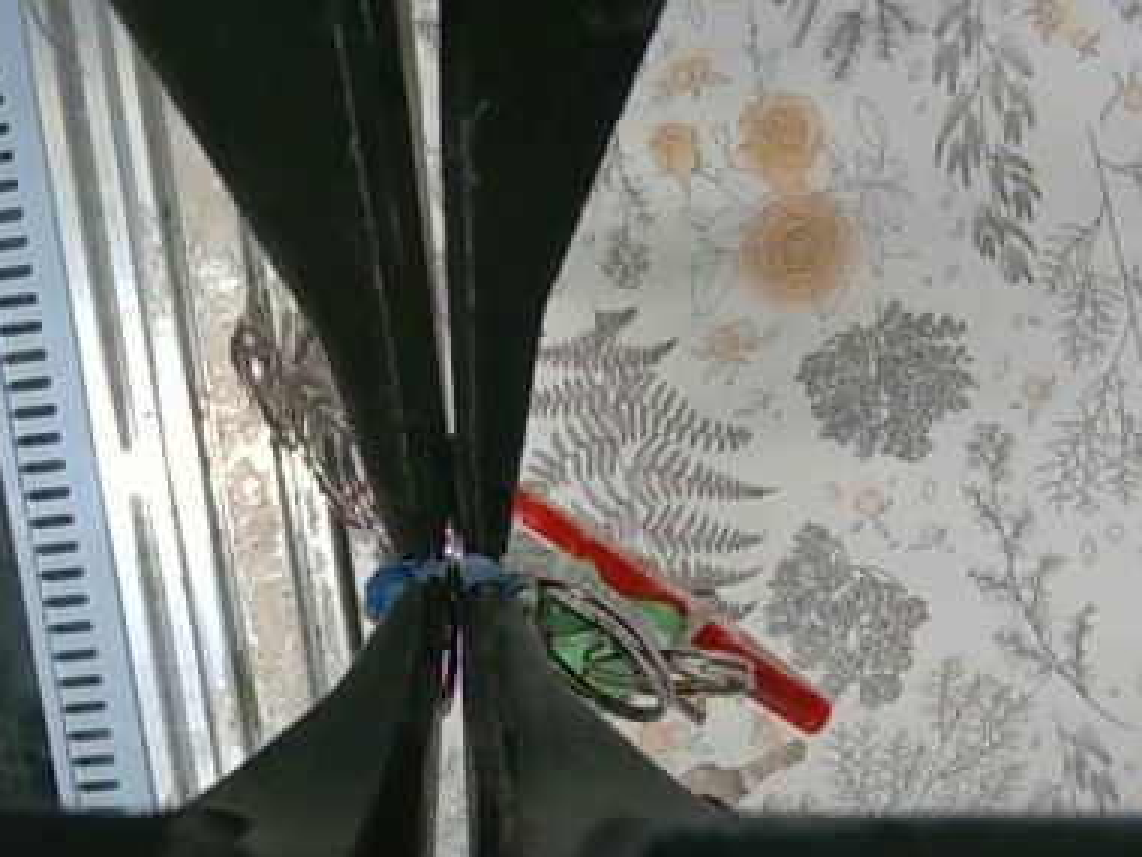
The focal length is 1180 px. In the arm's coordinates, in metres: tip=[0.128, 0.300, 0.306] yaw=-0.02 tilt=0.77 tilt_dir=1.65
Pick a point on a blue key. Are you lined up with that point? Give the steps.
Blue key: at (395, 587)
Going straight down, the gripper lands at: (536, 410)
Offset right in the image ~ -0.006 m
Offset up in the image ~ 0.003 m
Image right, in the arm's axes = (cos(yaw), sin(yaw)) = (cos(-0.02), sin(-0.02)) = (1.000, -0.020)
Image up, in the arm's axes = (-sin(yaw), cos(yaw)) = (0.020, 1.000)
Move = offset right * image right + offset up * image up = -0.006 * (1.000, -0.020) + 0.003 * (0.020, 1.000) = (-0.006, 0.003) m
Target = tip + move = (0.128, 0.300) + (-0.006, 0.003) = (0.122, 0.303) m
Distance to move = sqrt((-0.006)**2 + 0.003**2) = 0.007 m
Lined up (within 0.02 m)? 0.007 < 0.02, so yes
